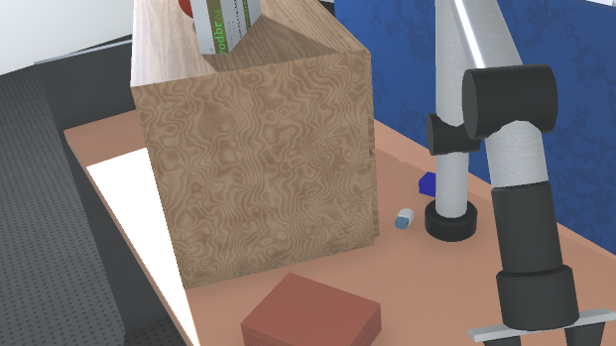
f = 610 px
Estimate the distance between the camera and the box at (224, 2). (Unit: cm)
Roughly 75.8 cm from the viewpoint.
Of the two, point (449, 203) and point (613, 209), which is closest to the camera?
Should be point (449, 203).
In this picture, how far from the camera is the plug at (404, 218) (cm)?
92.7 cm from the camera.
Camera distance of point (238, 15) (cm)?
I'd say 81.3 cm.
Could you tell me how far apart the box at (224, 2) and point (456, 237) really are (cm)?
My estimate is 46.1 cm.
How far does the camera sit from point (256, 35) (cm)?
83.5 cm, roughly.
